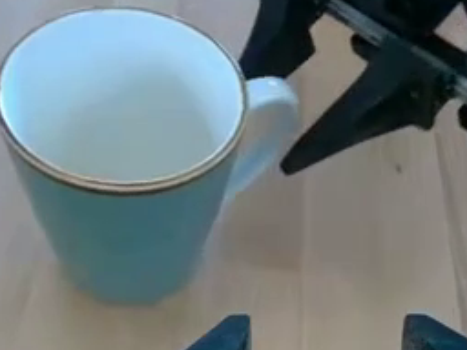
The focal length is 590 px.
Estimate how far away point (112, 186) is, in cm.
21.2
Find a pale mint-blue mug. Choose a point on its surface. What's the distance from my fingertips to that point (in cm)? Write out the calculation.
Where the fingertips would meet: at (324, 337), depth ≈ 11.0 cm
Pale mint-blue mug: at (128, 101), depth ≈ 23.5 cm
Ahead = object depth - fingertip depth = 23.5 - 11.0 = 12.5 cm
Right of the fingertips ≈ -6.6 cm
Down from the fingertips ≈ -7.2 cm
Distance = sqrt(ahead^2 + right^2 + down^2) = sqrt(12.5^2 + (-6.6)^2 + (-7.2)^2) = 15.9 cm
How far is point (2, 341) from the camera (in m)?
0.290
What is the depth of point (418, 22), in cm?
27.8
